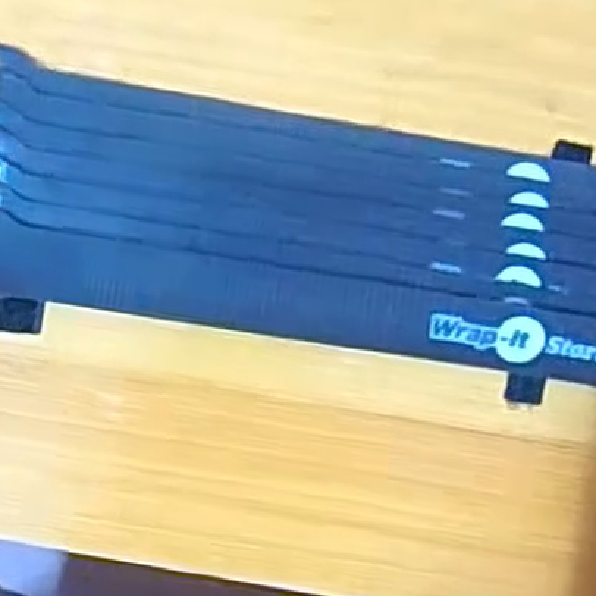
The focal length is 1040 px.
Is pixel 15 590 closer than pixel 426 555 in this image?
No

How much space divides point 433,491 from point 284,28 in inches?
5.22

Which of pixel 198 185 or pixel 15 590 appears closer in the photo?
pixel 198 185

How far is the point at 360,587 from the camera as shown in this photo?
0.289 meters

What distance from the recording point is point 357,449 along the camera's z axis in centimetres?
29.0

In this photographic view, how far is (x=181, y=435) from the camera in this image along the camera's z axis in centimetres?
28.7

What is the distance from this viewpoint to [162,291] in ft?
0.922

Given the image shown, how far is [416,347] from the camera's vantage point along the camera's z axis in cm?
28.4

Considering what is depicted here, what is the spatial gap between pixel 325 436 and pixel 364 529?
2.7 cm

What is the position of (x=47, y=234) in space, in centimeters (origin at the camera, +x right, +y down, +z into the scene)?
(-6.6, -1.7, 27.1)

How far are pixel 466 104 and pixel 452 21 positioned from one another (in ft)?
0.077

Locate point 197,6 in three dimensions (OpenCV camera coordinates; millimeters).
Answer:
(-27, -79, 281)

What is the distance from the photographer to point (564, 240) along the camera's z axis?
287 mm

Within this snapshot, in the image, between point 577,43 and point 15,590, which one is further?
point 15,590

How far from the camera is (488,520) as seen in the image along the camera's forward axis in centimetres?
28.9

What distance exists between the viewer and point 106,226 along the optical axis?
0.275m

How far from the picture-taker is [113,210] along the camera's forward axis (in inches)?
10.85

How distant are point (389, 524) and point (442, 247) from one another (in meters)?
0.077

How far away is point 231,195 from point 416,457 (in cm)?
8.8

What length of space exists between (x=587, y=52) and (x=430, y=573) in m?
0.149

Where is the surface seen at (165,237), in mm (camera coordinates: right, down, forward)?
(-36, -17, 280)
